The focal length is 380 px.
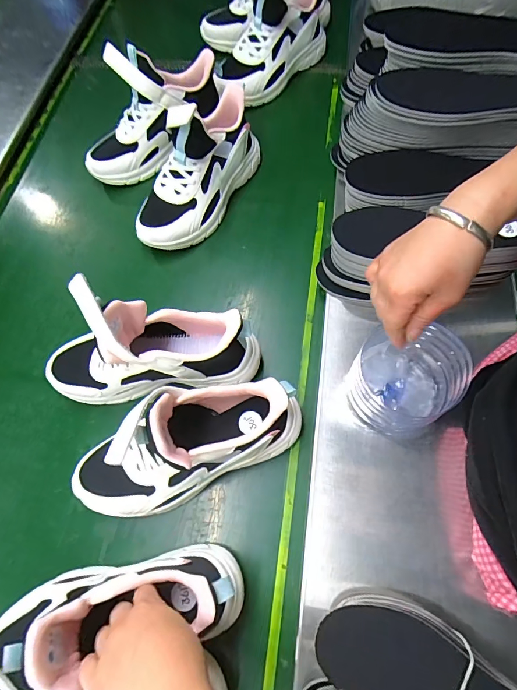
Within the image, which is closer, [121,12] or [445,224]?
[445,224]

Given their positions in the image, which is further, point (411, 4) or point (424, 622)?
point (411, 4)

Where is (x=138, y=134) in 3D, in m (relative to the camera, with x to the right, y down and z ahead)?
(-0.190, -0.334, 0.598)

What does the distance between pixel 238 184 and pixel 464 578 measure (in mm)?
594

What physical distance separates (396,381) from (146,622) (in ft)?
1.079

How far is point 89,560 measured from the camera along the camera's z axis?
411 millimetres

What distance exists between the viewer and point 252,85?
678mm

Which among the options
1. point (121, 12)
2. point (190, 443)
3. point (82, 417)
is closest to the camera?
point (190, 443)

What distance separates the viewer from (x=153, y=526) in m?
0.423

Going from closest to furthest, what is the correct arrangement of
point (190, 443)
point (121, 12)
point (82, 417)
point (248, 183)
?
point (190, 443) → point (82, 417) → point (248, 183) → point (121, 12)

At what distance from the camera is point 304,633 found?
0.356 meters

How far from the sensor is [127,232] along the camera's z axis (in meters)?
0.582

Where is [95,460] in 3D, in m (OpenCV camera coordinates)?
(-0.178, 0.126, 0.411)

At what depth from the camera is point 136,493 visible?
39.5cm

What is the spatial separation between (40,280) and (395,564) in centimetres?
57.4

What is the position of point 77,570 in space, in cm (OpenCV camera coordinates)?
(-19.2, 24.0, 40.1)

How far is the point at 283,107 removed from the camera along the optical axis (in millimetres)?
744

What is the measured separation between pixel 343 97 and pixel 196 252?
0.387m

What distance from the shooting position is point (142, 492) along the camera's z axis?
0.394 m

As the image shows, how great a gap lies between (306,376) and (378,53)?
1.775 feet

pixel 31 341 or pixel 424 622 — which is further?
pixel 31 341

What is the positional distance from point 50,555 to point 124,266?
37.6 cm

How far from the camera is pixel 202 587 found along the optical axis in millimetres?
313
